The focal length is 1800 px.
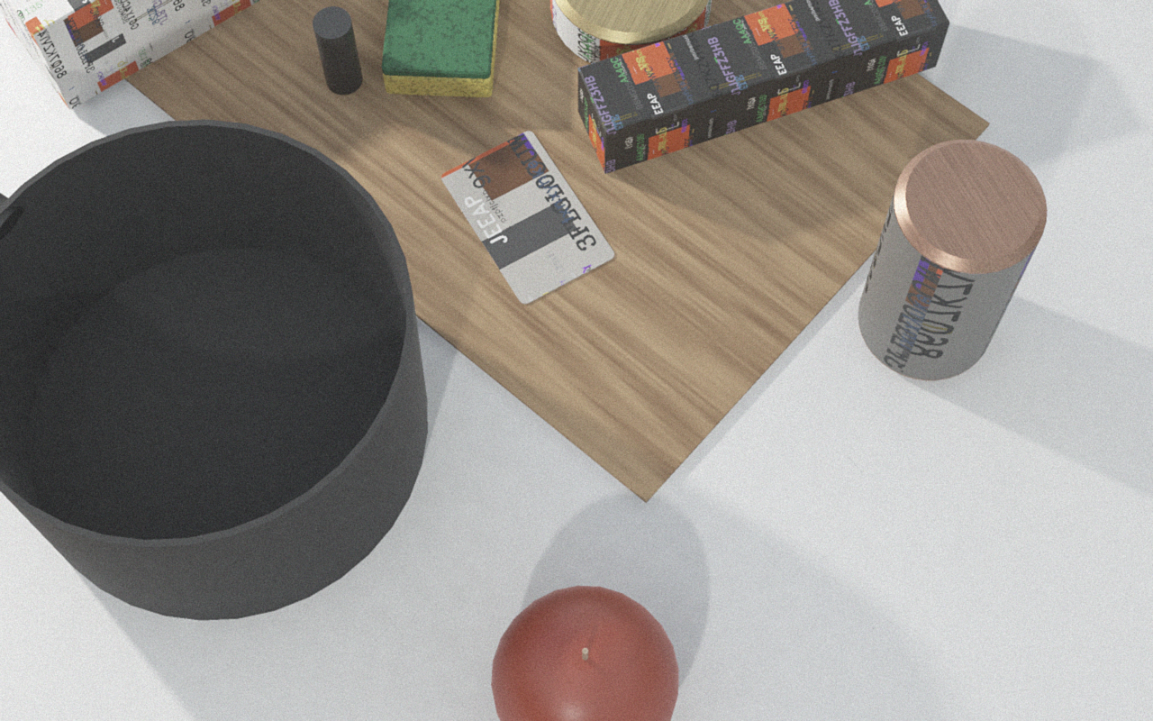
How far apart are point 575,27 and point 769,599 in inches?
12.17

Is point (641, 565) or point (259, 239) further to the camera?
point (259, 239)

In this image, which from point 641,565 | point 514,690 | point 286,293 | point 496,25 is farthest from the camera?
point 496,25

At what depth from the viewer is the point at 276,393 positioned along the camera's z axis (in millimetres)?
867

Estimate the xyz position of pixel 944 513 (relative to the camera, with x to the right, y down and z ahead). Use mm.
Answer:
(173, 72, 845)

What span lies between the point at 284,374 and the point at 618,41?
9.39 inches

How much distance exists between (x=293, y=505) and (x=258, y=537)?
0.023 m

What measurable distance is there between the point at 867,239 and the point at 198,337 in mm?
335

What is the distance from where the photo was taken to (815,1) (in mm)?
911

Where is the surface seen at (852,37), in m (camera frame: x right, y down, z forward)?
(0.139, -0.162, 0.902)

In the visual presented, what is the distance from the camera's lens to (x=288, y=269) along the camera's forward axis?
2.934ft

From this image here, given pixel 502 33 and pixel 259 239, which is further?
pixel 502 33

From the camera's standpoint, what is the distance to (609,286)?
35.09 inches

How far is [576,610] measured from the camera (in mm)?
754

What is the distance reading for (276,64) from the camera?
3.104 ft

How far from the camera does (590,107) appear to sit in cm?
89.8

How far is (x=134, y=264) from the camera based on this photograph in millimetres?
885

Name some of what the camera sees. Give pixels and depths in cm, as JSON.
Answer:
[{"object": "can", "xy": [949, 258], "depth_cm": 76.4}, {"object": "pot", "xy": [206, 367], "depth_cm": 87.3}]
